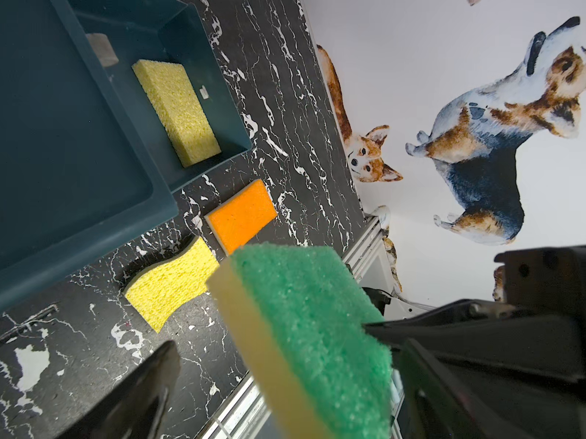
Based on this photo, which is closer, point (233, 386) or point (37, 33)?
point (37, 33)

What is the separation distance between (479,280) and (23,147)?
827 mm

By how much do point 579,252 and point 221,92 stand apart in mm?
364

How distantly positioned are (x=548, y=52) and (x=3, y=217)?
2.192ft

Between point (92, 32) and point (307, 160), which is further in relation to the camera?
point (307, 160)

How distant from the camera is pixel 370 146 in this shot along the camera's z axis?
669mm

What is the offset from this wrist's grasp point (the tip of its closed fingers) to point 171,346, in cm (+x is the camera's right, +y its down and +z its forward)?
(-4.3, -0.6, -0.8)

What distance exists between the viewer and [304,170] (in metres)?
0.528

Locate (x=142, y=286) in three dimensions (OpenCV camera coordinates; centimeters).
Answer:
(-18.1, 7.5, 29.6)

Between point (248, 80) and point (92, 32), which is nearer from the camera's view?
point (92, 32)

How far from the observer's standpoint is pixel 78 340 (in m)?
0.270

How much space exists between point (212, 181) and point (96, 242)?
11.24 inches

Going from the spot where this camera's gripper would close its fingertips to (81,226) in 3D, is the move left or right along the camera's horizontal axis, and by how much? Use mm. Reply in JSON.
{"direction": "left", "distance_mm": 90}

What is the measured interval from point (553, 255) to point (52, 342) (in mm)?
411

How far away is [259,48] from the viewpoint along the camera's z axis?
17.55 inches

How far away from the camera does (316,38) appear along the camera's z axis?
627 millimetres

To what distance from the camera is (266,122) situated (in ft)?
1.500

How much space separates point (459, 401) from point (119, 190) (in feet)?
0.483

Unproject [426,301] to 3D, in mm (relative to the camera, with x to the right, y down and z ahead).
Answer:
(423, 244, 783)

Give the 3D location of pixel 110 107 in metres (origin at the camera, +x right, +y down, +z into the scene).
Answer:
(-0.084, -0.049, 0.111)

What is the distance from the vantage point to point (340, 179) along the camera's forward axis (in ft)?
2.028

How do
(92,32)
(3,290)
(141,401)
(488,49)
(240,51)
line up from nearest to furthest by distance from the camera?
(141,401)
(3,290)
(92,32)
(240,51)
(488,49)

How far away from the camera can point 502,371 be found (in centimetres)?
9.9

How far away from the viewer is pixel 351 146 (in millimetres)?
704

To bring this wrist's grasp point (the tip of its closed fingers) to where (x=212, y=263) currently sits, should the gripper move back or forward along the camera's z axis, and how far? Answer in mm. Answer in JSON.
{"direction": "forward", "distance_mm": 261}

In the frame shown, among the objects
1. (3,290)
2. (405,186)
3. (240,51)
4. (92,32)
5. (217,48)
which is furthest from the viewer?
(405,186)

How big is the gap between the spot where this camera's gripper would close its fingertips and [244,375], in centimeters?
38.9
